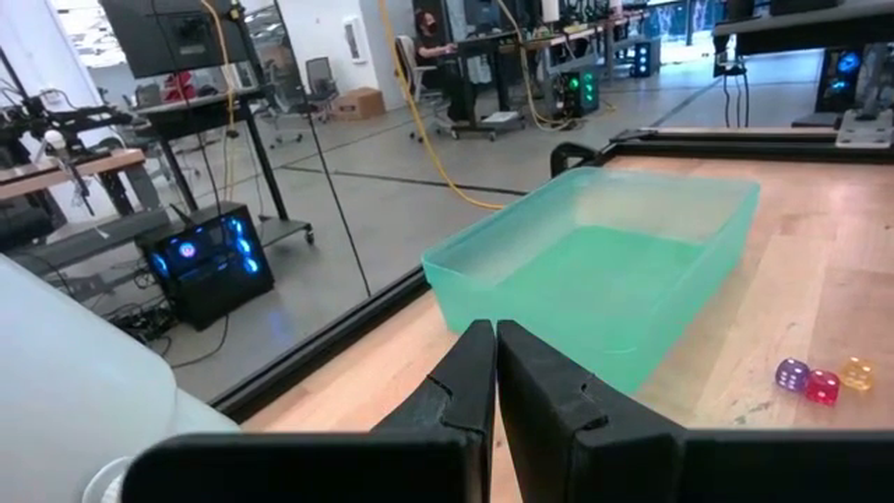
Operator: Would a 10 cm advance of the TCP along its approach vector fall short of the translucent green plastic tray seen at 601,273? True or false?
Robot: true
Operator: Quick one: lateral offset from the jaws to the translucent green plastic tray seen at 601,273? In centimetres, please. Number only. Use signs: + is right.
Robot: 12.9
